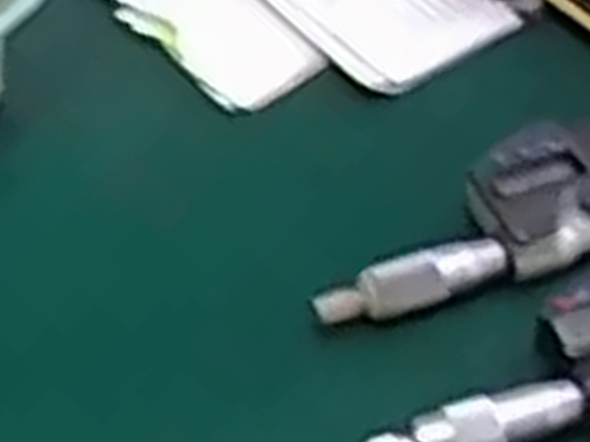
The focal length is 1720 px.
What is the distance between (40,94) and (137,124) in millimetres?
39

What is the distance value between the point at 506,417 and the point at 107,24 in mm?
248

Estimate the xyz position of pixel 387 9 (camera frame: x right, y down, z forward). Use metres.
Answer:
(0.037, -0.084, 0.694)

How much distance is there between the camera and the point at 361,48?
67.9 centimetres

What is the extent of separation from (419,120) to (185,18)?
0.11 m

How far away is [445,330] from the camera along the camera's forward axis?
1.886ft

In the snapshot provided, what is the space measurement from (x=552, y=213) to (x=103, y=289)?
0.15 m

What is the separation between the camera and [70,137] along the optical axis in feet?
2.13

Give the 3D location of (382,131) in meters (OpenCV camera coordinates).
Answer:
(0.033, -0.034, 0.653)

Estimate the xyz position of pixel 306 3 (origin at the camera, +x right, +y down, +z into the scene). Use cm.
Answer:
(0.5, -8.8, 70.2)

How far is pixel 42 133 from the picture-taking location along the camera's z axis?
649mm

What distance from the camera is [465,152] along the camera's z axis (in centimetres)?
64.1

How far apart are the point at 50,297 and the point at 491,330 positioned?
5.81 inches

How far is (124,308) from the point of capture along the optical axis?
579 millimetres

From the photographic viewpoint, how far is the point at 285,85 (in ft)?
2.18

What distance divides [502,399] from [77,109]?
0.698ft

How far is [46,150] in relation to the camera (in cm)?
64.5

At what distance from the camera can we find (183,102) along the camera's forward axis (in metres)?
0.67
